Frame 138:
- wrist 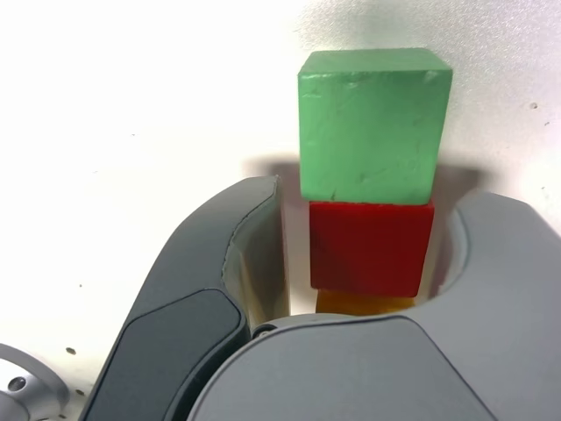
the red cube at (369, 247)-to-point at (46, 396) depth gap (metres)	0.185
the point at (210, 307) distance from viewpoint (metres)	0.072
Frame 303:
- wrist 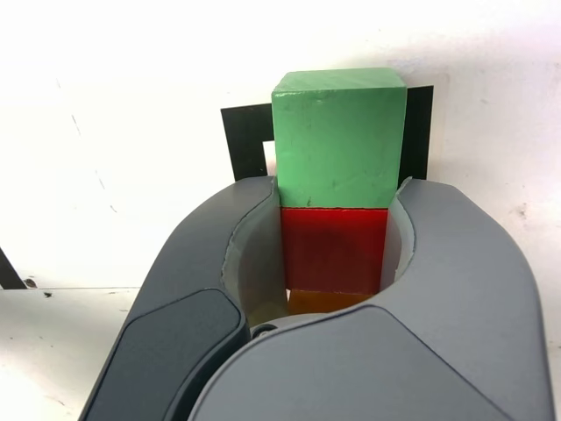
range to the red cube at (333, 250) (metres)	0.119
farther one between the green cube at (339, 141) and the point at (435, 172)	point at (435, 172)
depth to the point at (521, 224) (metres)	0.176
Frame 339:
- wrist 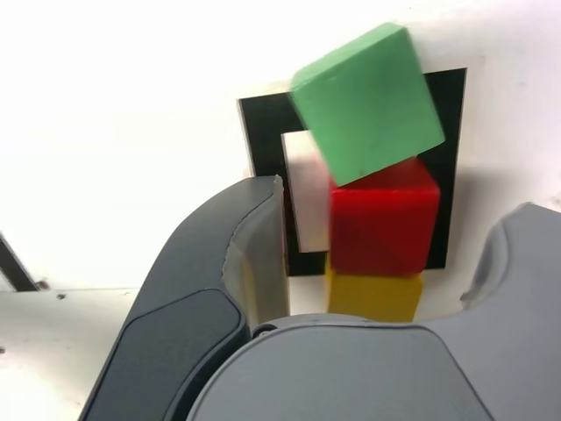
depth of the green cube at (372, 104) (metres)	0.113
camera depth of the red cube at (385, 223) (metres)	0.134
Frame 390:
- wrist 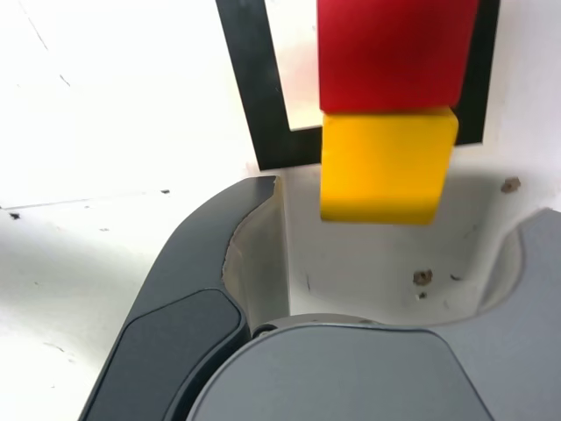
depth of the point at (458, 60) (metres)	0.092
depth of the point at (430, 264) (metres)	0.181
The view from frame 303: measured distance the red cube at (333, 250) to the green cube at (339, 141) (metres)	0.038
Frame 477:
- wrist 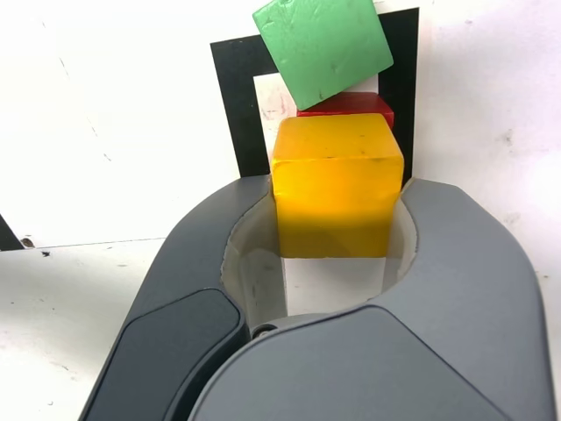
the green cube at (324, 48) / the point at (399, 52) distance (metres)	0.054
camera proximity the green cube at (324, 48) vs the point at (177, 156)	green cube at (324, 48)
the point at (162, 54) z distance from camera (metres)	0.169
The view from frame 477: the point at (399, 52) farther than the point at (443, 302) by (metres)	0.097
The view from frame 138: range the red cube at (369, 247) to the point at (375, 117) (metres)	0.043
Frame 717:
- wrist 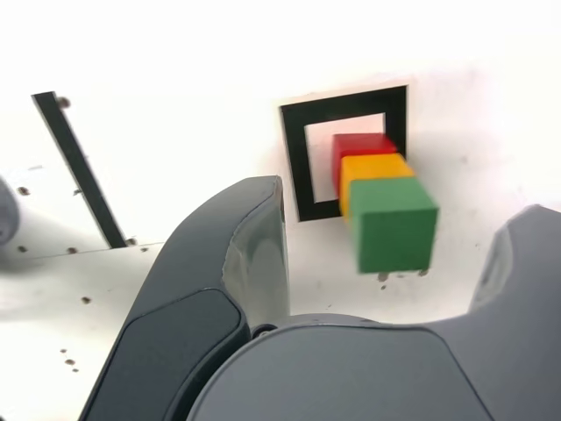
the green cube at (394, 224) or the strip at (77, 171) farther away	strip
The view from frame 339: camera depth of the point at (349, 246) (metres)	0.141
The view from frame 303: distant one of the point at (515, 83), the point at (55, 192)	point at (55, 192)
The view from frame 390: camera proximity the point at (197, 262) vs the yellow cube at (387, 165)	point at (197, 262)
